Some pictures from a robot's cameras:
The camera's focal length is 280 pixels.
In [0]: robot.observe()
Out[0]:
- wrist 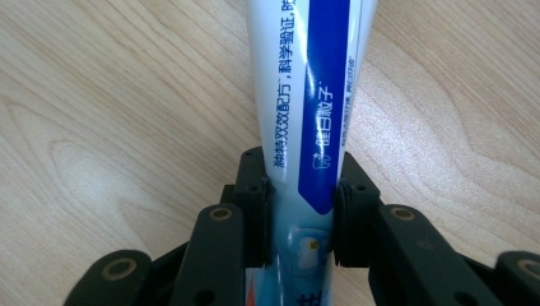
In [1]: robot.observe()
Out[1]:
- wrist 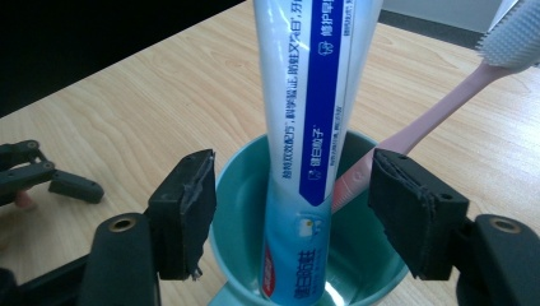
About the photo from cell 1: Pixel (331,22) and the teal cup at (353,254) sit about 5 inches from each other.
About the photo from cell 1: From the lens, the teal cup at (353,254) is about 7 inches away.
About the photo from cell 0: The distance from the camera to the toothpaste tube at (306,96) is 3 inches.
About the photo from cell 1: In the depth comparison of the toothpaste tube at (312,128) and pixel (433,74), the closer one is the toothpaste tube at (312,128).
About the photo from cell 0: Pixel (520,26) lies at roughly 5 inches from the camera.
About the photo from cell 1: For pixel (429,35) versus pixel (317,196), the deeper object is pixel (429,35).
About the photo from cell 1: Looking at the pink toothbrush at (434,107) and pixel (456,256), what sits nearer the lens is pixel (456,256).
